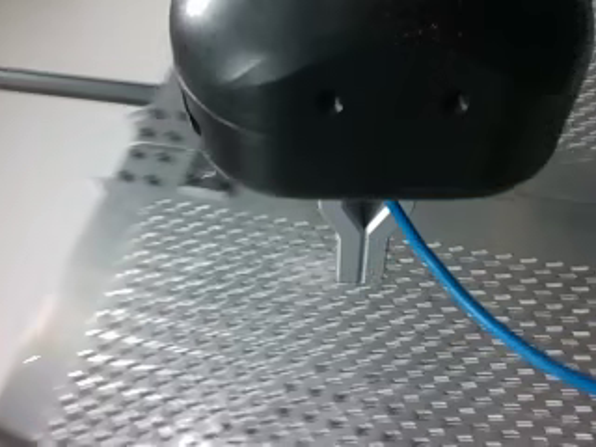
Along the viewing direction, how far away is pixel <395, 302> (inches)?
Around 18.5 in.
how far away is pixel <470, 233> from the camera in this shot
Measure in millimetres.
I'd estimate 497 mm.
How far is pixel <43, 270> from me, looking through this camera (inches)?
21.2 in from the camera.
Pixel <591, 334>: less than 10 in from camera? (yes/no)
No.
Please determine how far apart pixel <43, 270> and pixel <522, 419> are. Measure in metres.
~0.434 m
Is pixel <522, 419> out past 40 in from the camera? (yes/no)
No.
